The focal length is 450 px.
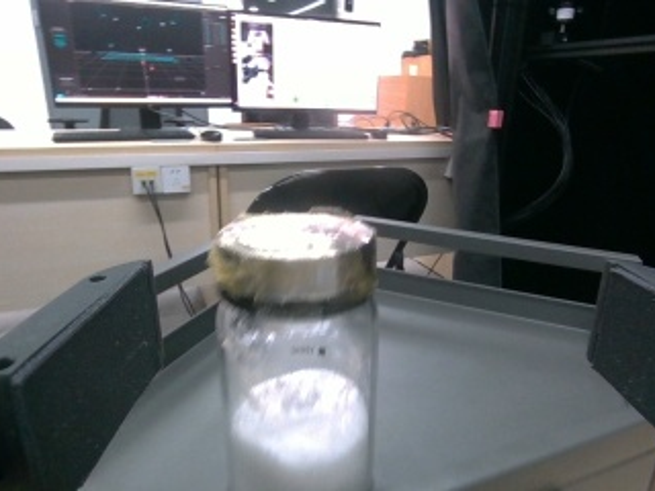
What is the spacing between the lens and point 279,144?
1.572 metres

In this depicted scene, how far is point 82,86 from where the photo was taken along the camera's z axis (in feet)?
5.058

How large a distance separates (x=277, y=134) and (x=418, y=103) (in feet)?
2.470

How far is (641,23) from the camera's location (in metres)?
1.162

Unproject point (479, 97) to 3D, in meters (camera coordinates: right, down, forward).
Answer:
(0.491, -0.477, 1.426)

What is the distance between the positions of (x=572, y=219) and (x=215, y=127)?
136.7 centimetres

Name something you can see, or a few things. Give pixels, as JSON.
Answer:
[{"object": "jar", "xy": [297, 346]}]

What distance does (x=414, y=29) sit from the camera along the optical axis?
2.024 m

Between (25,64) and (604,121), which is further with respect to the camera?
(25,64)

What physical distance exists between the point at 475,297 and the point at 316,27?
164.0 cm

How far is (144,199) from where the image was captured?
1.460 m

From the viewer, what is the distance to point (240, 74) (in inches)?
67.03

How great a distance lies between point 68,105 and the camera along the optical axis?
5.073ft

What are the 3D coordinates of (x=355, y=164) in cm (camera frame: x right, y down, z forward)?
(10.6, -30.7, 169.4)

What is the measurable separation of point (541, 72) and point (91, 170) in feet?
4.774

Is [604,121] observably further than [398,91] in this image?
No

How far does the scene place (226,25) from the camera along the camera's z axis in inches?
64.41

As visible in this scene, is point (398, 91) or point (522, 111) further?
point (398, 91)
